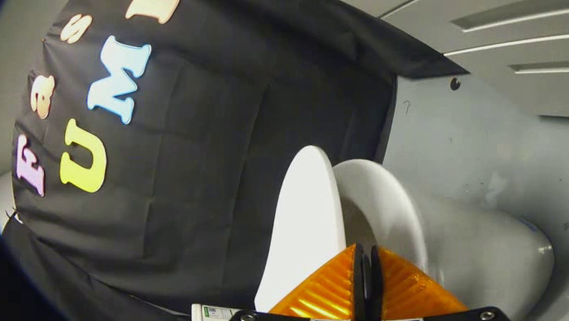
What's the camera depth reading for the surface at (260, 61) (cm)? Return JSON.

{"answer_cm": 107.2}

What's the camera depth reading for the surface at (487, 151) (cm)? Return JSON.

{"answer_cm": 51.8}

What's the camera depth reading for the surface at (561, 15) (cm)? Return JSON.

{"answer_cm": 10.2}

What's the camera depth reading for the surface at (564, 276) (cm)? Return JSON.

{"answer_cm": 25.6}

What's the camera depth reading for the surface at (565, 195) (cm)? Return JSON.

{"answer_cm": 30.2}

